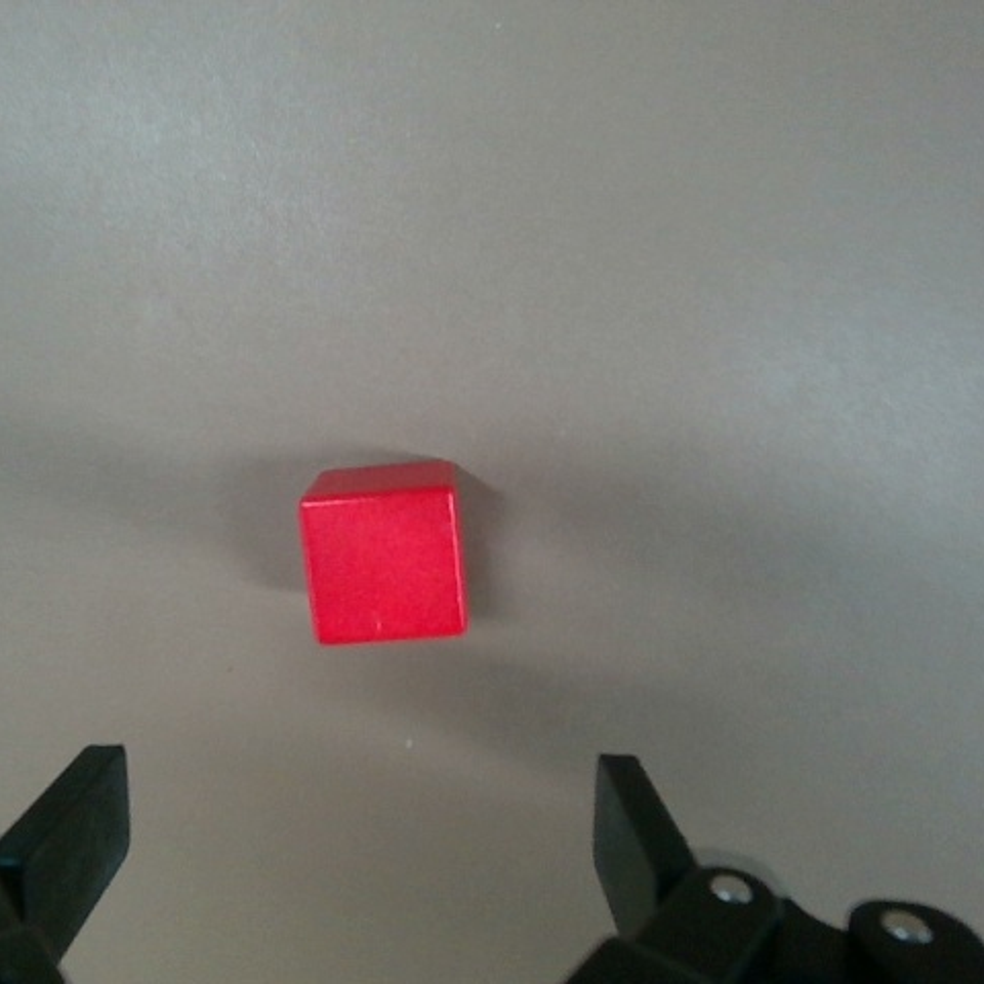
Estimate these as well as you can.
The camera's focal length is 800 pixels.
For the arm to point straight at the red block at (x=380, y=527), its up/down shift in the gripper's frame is 5 cm up.
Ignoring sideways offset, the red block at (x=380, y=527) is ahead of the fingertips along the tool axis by 8 cm.
